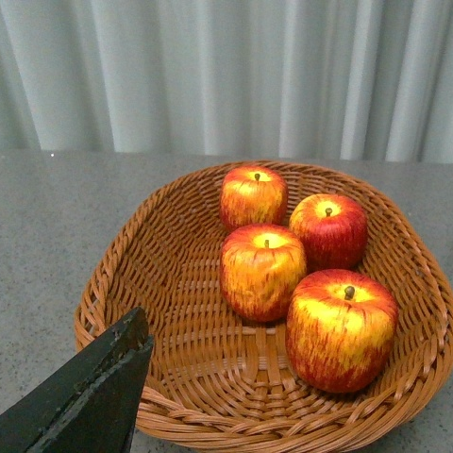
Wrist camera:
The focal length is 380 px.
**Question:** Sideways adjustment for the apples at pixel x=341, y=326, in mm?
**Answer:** right 31 millimetres

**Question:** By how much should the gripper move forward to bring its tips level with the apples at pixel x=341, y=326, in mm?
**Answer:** 71 millimetres

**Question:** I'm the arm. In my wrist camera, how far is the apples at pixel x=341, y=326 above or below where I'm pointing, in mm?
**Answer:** down 79 millimetres

